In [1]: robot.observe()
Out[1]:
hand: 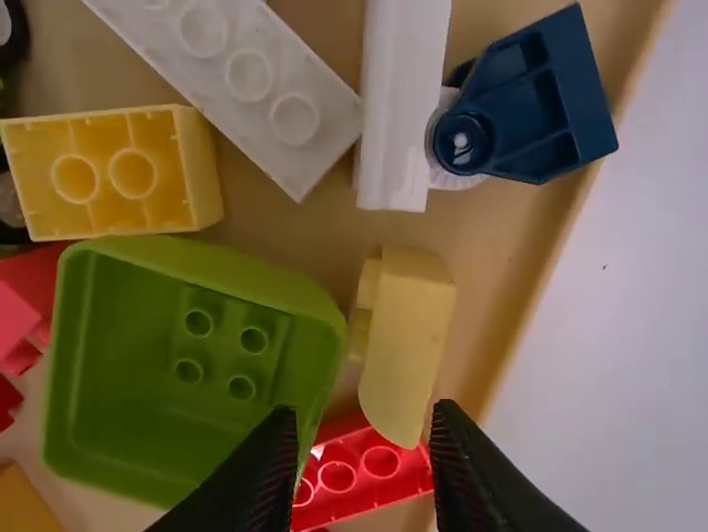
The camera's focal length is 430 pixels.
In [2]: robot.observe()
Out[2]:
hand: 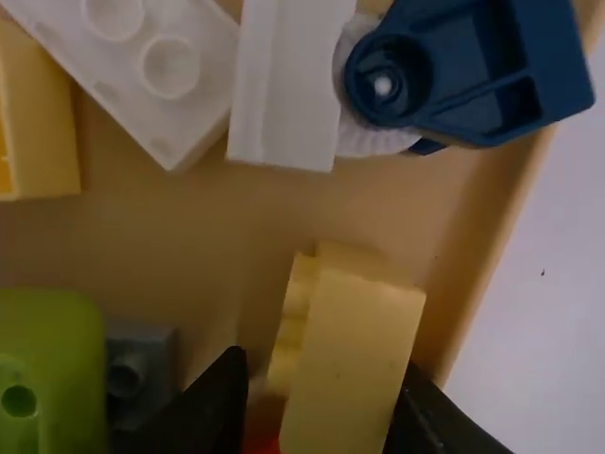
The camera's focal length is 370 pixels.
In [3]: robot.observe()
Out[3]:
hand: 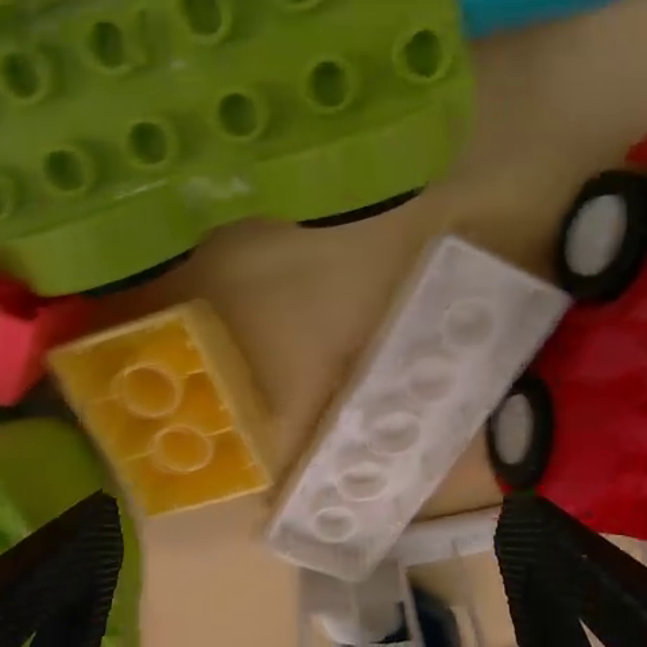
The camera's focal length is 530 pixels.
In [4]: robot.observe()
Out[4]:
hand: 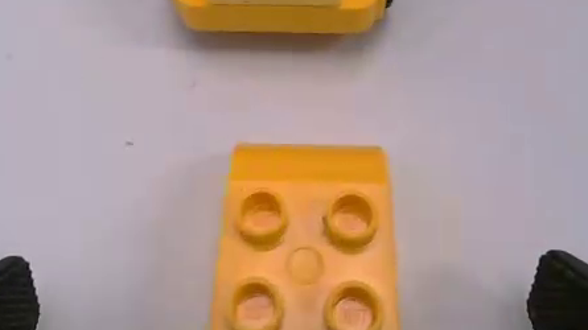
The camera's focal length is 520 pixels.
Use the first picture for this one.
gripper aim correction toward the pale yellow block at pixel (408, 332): Right: 1 cm, then up: 1 cm
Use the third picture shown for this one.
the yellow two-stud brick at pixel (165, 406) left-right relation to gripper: Left
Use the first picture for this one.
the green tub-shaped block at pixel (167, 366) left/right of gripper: Left
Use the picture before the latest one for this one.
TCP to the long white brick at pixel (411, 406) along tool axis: 4 cm
